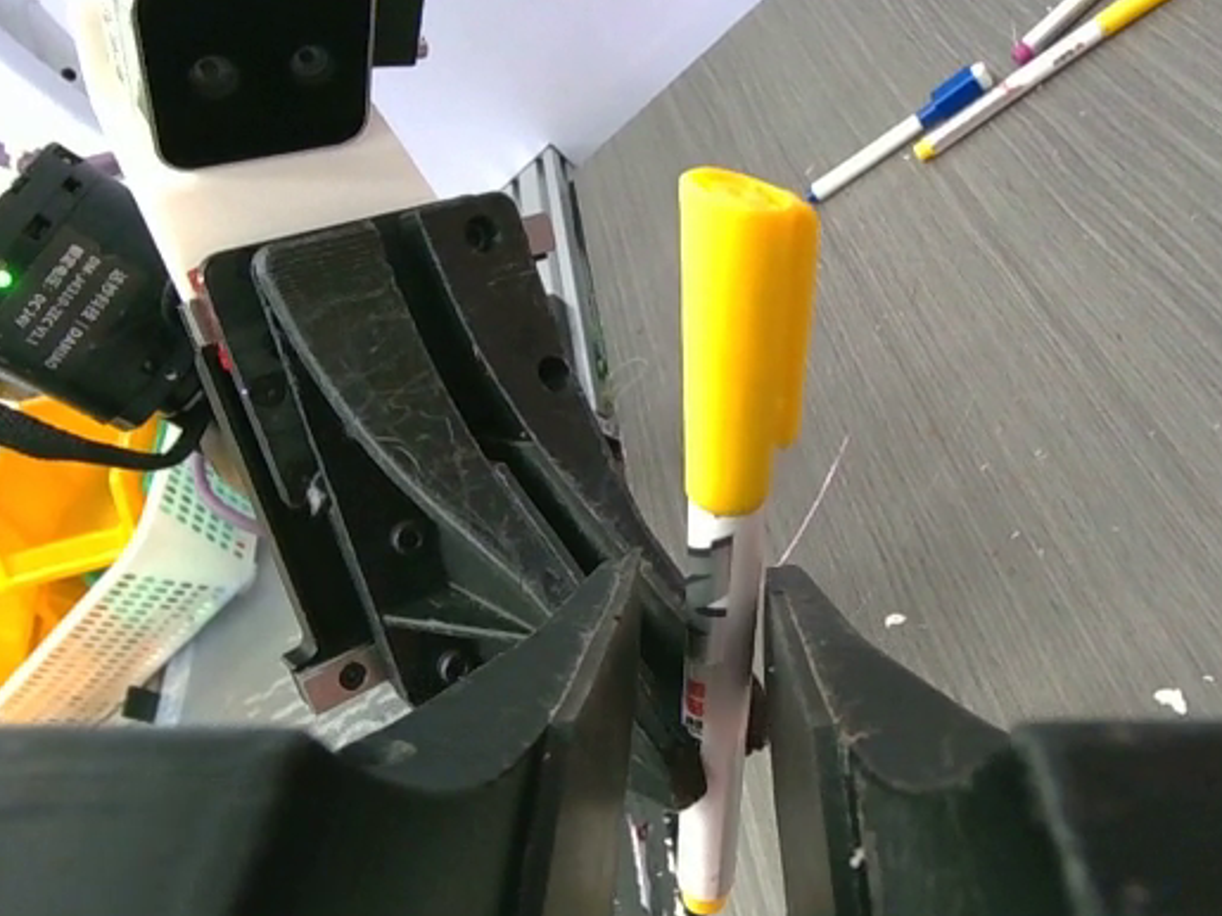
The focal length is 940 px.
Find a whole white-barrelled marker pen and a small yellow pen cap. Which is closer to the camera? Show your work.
Whole white-barrelled marker pen: pixel (966, 88), depth ≈ 47.4 cm
Small yellow pen cap: pixel (750, 233), depth ≈ 9.4 cm
Compare the depths: 9.4 < 47.4
Closer to the camera: small yellow pen cap
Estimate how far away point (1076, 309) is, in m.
0.38
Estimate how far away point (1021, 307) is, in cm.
40.1
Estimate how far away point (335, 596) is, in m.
0.20
